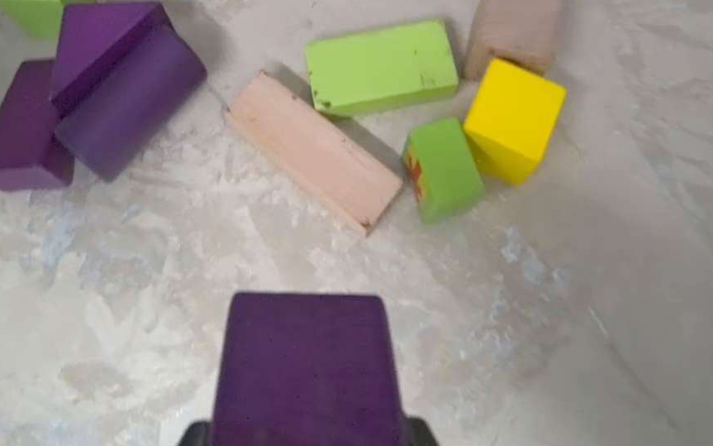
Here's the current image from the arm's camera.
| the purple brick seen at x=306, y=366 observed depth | 3.7 inches |
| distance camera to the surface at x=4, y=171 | 8.0 inches |
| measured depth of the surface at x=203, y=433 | 3.6 inches |
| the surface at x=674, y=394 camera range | 8.7 inches |
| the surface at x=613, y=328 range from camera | 8.9 inches |
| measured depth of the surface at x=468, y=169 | 8.1 inches |
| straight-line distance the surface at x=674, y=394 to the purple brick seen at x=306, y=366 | 7.0 inches |
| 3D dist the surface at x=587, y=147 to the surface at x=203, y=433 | 7.8 inches |
